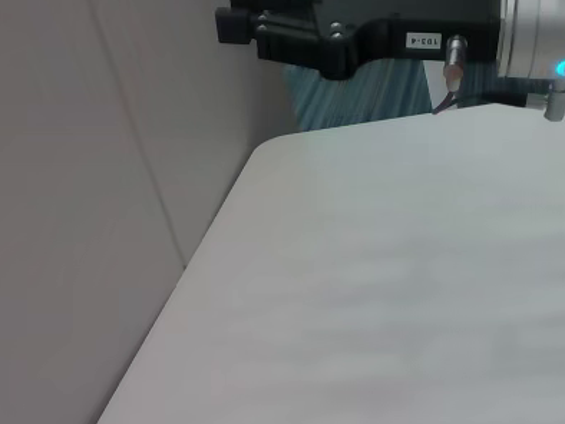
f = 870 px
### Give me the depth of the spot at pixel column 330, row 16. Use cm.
The spot at pixel column 330, row 16 sits about 40.4 cm away.

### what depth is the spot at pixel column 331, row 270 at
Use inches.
Close to 24.0 in.

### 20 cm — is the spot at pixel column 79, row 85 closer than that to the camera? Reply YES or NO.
NO

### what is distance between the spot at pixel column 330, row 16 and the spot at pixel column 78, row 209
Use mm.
About 222 mm, straight-line.

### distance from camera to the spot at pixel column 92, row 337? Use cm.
Maybe 54.3 cm.

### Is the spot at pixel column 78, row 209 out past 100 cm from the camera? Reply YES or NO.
NO

